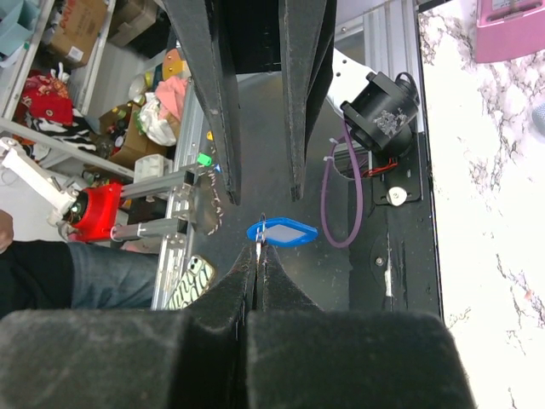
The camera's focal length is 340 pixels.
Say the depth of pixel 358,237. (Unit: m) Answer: 0.519
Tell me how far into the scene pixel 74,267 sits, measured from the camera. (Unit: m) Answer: 0.972
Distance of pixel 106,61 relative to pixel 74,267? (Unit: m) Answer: 2.068
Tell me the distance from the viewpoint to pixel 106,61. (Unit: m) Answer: 2.472
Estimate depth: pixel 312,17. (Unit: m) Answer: 0.118
